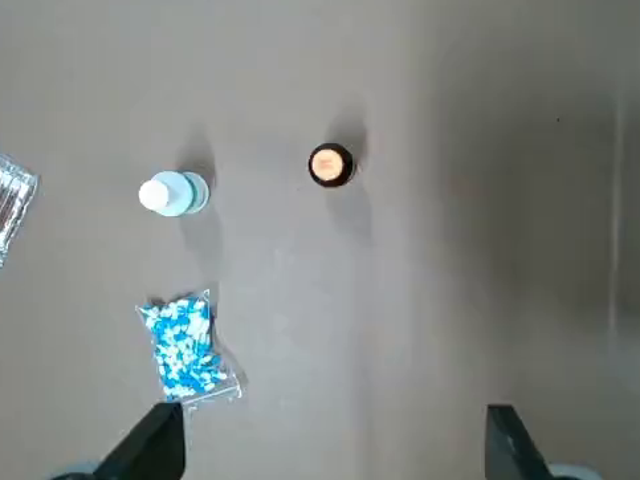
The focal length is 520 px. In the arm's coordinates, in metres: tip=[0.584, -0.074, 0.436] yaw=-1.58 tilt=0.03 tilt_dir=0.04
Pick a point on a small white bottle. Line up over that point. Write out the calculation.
Small white bottle: at (172, 192)
Spot straight below the gripper: (365, 252)
Offset right in the image ≈ -0.189 m
Offset up in the image ≈ 0.068 m
Image right, in the arm's axes = (cos(yaw), sin(yaw)) = (cos(-1.58), sin(-1.58)) = (-0.009, -1.000)
Image up, in the arm's axes = (-sin(yaw), cos(yaw)) = (1.000, -0.009)
Move = offset right * image right + offset up * image up = -0.189 * (-0.009, -1.000) + 0.068 * (1.000, -0.009) = (0.070, 0.188) m
New position = tip + move = (0.584, -0.074) + (0.070, 0.188) = (0.654, 0.114) m
Distance to move = sqrt(0.070^2 + 0.188^2) = 0.201 m
Already lined up (within 0.02 m)? 0.201 >= 0.02, so no
